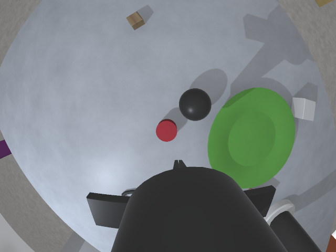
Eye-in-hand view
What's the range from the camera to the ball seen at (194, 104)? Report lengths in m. Maybe 0.162 meters.
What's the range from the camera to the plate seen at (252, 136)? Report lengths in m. Maybe 0.202 meters.
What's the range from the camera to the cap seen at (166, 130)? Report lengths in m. Maybe 0.191 meters.
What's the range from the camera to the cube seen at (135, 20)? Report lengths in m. Maybe 0.164 meters.
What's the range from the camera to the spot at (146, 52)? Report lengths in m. Maybe 0.189 meters.
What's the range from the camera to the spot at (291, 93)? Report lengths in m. Maybe 0.190 meters.
